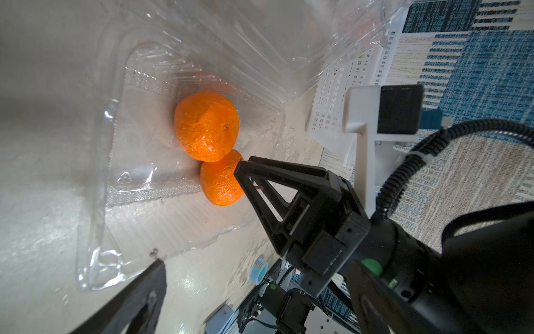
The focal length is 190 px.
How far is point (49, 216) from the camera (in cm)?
11.4
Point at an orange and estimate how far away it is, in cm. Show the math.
Location: (206, 118)
Edge pixels: (174, 126), (239, 126)
Size in the image = 239 - 174 = 65 px
Physical size ≈ 5.2 cm
Depth = focal length × physical size / size in the image = 190 × 5.2 / 65 = 15.2 cm
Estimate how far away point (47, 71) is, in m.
0.095
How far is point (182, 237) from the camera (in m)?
0.212
